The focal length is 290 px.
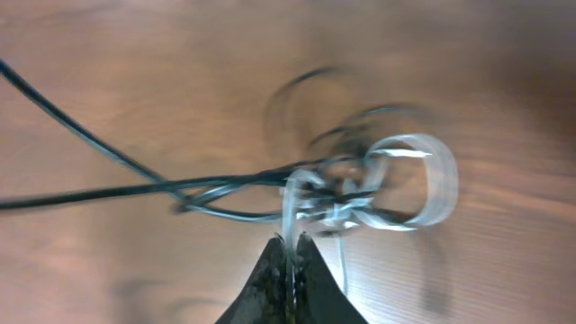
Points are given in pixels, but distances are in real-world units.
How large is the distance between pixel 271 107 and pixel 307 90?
55 mm

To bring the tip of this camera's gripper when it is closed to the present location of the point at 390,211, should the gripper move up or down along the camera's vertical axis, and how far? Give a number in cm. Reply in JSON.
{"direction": "down", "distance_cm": 2.5}

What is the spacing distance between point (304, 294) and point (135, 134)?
48.3cm

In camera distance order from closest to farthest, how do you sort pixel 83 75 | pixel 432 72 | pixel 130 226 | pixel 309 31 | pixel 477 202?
pixel 477 202 < pixel 432 72 < pixel 309 31 < pixel 130 226 < pixel 83 75

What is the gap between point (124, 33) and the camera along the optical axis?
51.1cm

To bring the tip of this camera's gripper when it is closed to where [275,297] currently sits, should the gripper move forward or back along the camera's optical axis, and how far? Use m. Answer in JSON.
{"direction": "back", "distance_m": 0.033}

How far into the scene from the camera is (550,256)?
29.0 cm

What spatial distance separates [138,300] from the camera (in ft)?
1.402

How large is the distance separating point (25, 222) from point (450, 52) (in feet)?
2.382

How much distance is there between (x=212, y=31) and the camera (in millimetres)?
453

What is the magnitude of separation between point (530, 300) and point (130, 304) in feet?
1.641

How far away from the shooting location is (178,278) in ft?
1.350

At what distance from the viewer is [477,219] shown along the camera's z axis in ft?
1.026

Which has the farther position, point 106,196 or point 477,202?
point 106,196

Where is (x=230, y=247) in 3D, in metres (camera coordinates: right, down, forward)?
(-0.073, 0.118, 0.394)

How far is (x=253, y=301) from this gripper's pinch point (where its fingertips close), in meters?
0.037

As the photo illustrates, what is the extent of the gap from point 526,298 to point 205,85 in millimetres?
467

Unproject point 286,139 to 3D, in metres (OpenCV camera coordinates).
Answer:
(0.002, -0.028, 0.391)

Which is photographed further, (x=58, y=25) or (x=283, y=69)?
(x=58, y=25)

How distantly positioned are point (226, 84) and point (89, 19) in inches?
13.37

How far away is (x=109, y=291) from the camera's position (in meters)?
0.444

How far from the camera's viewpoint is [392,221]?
33.8cm

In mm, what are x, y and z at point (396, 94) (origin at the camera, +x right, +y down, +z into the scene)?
(136, -80, 357)

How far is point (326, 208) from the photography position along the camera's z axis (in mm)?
361

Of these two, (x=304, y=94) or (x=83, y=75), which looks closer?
(x=304, y=94)

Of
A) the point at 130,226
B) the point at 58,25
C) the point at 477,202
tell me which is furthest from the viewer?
the point at 58,25

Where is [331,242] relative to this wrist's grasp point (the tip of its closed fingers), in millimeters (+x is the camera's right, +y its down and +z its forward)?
(57, 65, 260)
